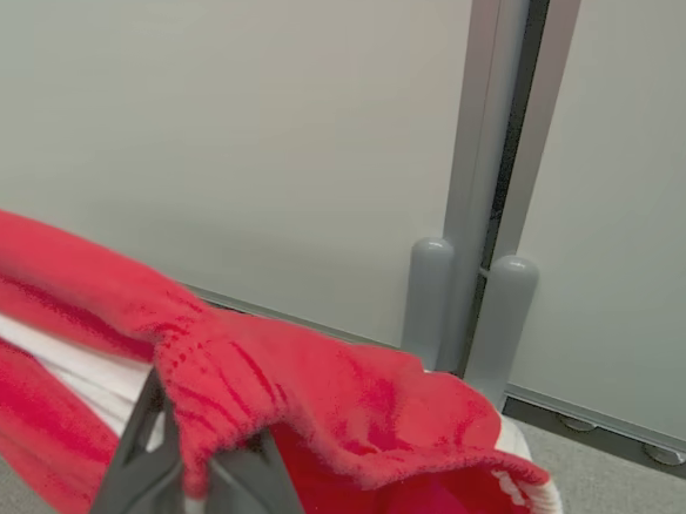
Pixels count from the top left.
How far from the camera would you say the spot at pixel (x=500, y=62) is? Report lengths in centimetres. 49.3 cm
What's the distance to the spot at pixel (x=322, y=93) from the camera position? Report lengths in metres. 0.557 m
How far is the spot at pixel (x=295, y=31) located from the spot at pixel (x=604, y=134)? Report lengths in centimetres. 25.4 cm
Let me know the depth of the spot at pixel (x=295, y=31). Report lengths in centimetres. 53.2 cm
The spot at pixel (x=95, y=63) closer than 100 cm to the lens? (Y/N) Y
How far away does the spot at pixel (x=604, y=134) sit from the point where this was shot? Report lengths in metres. 0.492 m
